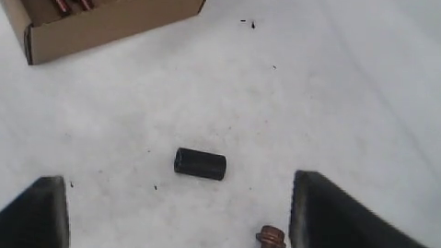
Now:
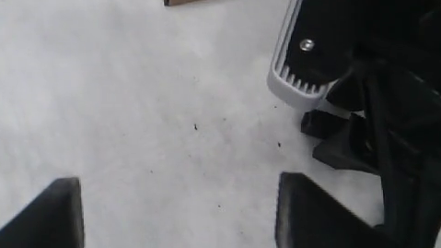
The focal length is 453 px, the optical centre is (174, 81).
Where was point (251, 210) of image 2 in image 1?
out of view
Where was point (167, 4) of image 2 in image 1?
[31, 63]
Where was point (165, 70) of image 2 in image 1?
[35, 131]
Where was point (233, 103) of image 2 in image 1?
[108, 154]
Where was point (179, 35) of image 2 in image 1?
[47, 93]
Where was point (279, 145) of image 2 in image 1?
[157, 188]
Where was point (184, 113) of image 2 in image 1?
[59, 172]
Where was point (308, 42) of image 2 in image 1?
moved
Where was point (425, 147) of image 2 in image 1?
moved
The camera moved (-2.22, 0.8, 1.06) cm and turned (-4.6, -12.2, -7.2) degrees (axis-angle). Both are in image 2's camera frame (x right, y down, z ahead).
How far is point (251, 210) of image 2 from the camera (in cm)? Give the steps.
Match in image 1: out of view, so can't triangulate
Estimated depth: about 27.9 cm
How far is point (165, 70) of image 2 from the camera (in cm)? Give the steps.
Match in image 1: (35, 131)
Lens distortion: small
Without the rotation = (35, 131) rotated by (4.6, 12.2, 7.2) degrees = (133, 82)
Shift in x = 133 - 165 = -32 px
Pixels from centre = 133 - 174 = -41 px
Depth = (focal length * move right - pixels from centre * move ahead) / shift = (453 * (-2.22) - (-41) * 1.06) / (-32) = (-1005.66 - (-43.46)) / (-32) = -962.2 / (-32) = 30.1 cm
